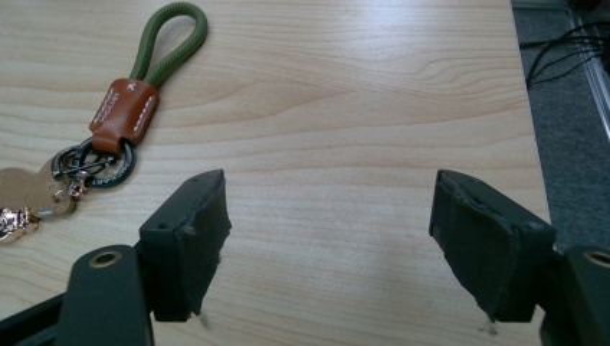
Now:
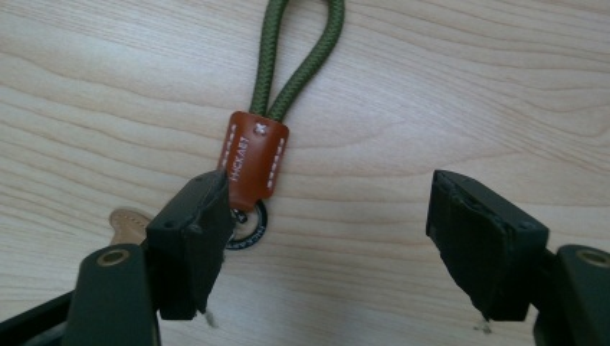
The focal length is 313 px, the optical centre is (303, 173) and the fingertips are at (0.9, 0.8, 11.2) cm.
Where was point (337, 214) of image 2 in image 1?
[198, 153]
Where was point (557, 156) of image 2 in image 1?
[387, 89]
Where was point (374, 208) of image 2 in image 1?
[232, 144]
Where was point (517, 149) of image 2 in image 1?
[352, 89]
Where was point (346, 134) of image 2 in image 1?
[207, 96]
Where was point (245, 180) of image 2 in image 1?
[113, 124]
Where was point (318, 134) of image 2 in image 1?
[186, 99]
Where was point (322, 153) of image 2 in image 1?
[188, 110]
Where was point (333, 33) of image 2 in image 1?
[198, 36]
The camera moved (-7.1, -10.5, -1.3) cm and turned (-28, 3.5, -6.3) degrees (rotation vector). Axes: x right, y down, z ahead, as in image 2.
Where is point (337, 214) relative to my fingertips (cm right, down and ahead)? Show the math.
Match in image 1: (198, 153)
Lens distortion: small
Without the rotation = (198, 153) rotated by (28, -3.5, 6.3) degrees = (167, -39)
Parallax in y = -39 − 214 = -253 px
Pixels from centre = -39 − 173 = -212 px
Depth = (focal length × move down − pixels from centre × move ahead) / parallax = (313 × (-10.5) − (-212) × (-1.3)) / (-253) = (-3286.5 − 275.6) / (-253) = -3562.1 / (-253) = 14.1 cm
Right of the camera = (x − centre x) × depth / focal length = (337 − 303) × 14.1 / 313 = 1.5 cm
Down from the camera = (y − centre y) × depth / focal length = (214 − 173) × 14.1 / 313 = 1.8 cm
Offset = (right, down, depth) − fingertips = (1.5, 1.8, 14.1) − (0.9, 0.8, 11.2) = (0.6, 1.0, 2.9) cm
Between the fingers? no
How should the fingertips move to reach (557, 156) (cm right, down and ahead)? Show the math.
Match in image 1: (387, 89)
Lens distortion: small
Without the rotation = (387, 89) rotated by (28, -3.5, 6.3) degrees = (410, -101)
Parallax in y = -101 − 156 = -257 px
Pixels from centre = -101 − 173 = -274 px
Depth = (focal length × move down − pixels from centre × move ahead) / parallax = (313 × (-10.5) − (-274) × (-1.3)) / (-257) = (-3286.5 − 356.2) / (-257) = -3642.7 / (-257) = 14.2 cm
Right of the camera = (x − centre x) × depth / focal length = (557 − 303) × 14.2 / 313 = 11.5 cm
Down from the camera = (y − centre y) × depth / focal length = (156 − 173) × 14.2 / 313 = -0.8 cm
Offset = (right, down, depth) − fingertips = (11.5, -0.8, 14.2) − (0.9, 0.8, 11.2) = (10.6, -1.6, 3.0) cm
Between the fingers? no
